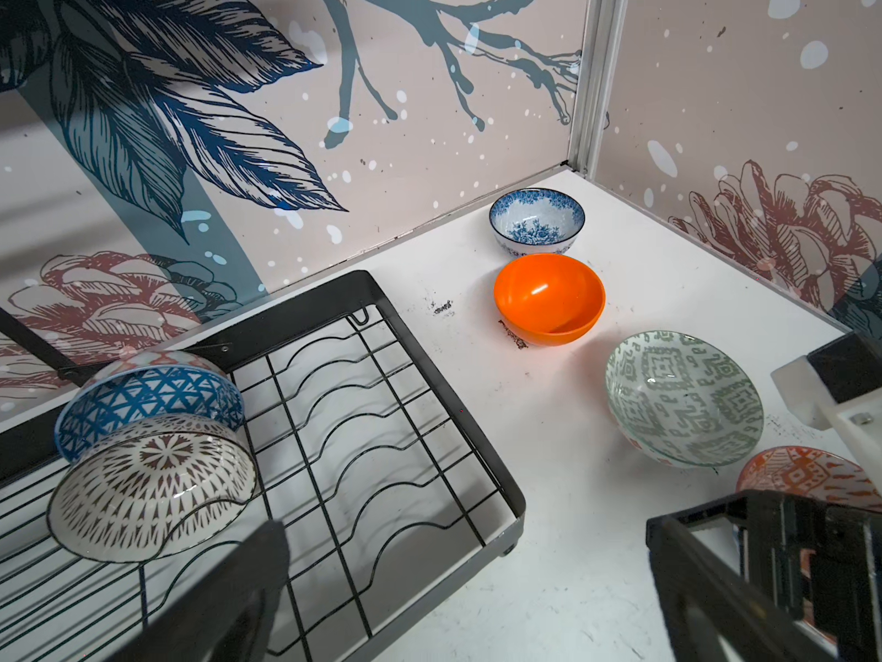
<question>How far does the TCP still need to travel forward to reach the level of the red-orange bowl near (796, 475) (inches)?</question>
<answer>About 5.0 in.</answer>
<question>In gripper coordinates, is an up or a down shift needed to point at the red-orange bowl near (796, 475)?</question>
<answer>Shift down.</answer>
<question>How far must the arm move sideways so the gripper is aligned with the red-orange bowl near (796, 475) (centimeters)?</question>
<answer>Probably 23.5 cm to the right.</answer>
